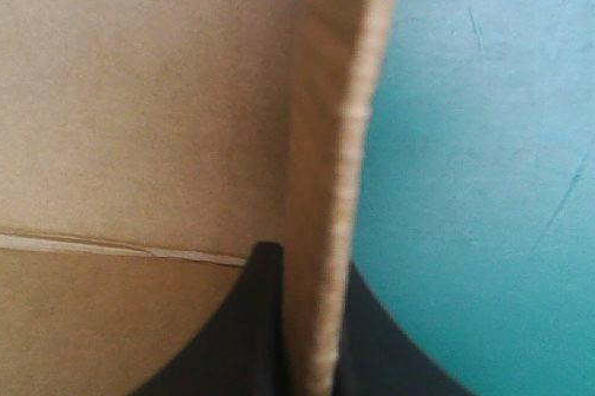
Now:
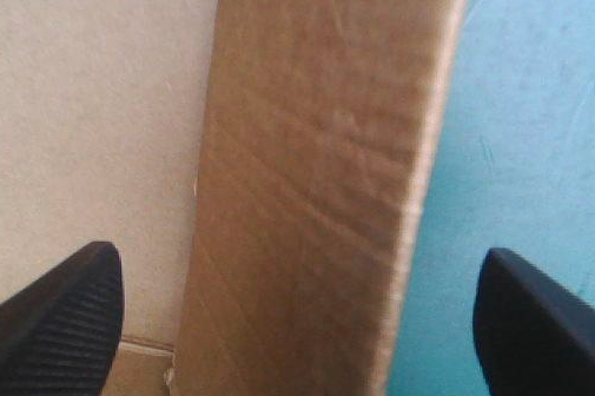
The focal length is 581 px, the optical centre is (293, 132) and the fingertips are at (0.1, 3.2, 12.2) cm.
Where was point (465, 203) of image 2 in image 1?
[452, 83]
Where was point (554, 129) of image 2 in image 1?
out of view
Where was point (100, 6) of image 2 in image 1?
out of view
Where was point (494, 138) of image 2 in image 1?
[483, 8]
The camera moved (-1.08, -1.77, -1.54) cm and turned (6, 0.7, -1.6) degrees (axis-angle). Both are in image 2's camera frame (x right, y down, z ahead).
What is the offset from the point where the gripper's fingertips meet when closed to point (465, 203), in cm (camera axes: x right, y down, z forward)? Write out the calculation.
Match in image 1: (452, 83)
Lens distortion: small
With the camera's turn undone = (452, 83) rotated by (-6, -0.7, 1.6) degrees = (444, 148)
Parallax in y = 148 - 203 = -55 px
Pixels from centre = 148 - 132 = 16 px
Depth = (focal length × move down - pixels from centre × move ahead) / parallax = (581 × (-1.77) - 16 × (-1.54)) / (-55) = (-1028.37 - (-24.64)) / (-55) = -1003.73 / (-55) = 18.2 cm
Right of the camera = (x - centre x) × depth / focal length = (465 - 293) × 18.2 / 581 = 5.4 cm
Down from the camera = (y - centre y) × depth / focal length = (203 - 132) × 18.2 / 581 = 2.2 cm
Offset = (right, down, depth) - fingertips = (5.4, 2.2, 18.2) - (0.1, 3.2, 12.2) = (5.3, -1.0, 6.0) cm
Between the fingers? no
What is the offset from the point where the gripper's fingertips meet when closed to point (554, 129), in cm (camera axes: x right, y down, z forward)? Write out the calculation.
Match in image 1: out of view, so can't triangulate
Estimated depth ≈ 18.4 cm
Right of the camera = (x - centre x) × depth / focal length = (554 - 293) × 18.4 / 581 = 8.3 cm
Down from the camera = (y - centre y) × depth / focal length = (129 - 132) × 18.4 / 581 = -0.1 cm
Offset = (right, down, depth) - fingertips = (8.3, -0.1, 18.4) - (0.1, 3.2, 12.2) = (8.2, -3.3, 6.2) cm
Between the fingers? no
